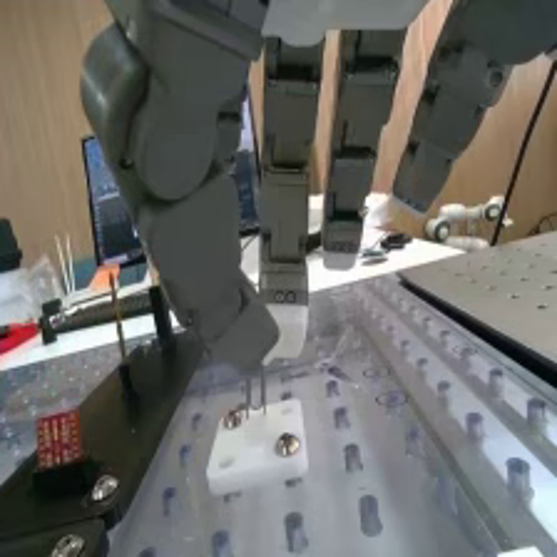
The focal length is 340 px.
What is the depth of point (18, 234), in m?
2.687
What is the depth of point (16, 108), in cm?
259.6
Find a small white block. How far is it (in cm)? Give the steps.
Location: (244, 456)
Edge pixels: (210, 457), (305, 436)
Size in the image = √((305 - 210)² + (457 - 436)²) = 97 px
Actual size ≈ 3.9 cm
Distance from the camera = focal length · actual size / size in the image = 340 · 3.9 / 97 = 13.7 cm
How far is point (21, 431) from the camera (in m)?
0.221
